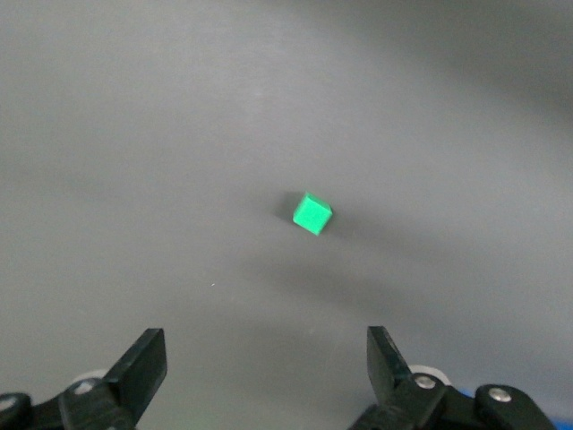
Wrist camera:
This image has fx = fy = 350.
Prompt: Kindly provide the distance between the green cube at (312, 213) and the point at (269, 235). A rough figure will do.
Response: 71 millimetres

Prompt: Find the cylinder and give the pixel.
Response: cylinder not found

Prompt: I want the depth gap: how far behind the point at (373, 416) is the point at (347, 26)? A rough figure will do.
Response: 317 millimetres

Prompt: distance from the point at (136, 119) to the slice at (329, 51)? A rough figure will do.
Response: can't see any slice

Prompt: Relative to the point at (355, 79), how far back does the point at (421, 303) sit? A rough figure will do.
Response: 76 millimetres

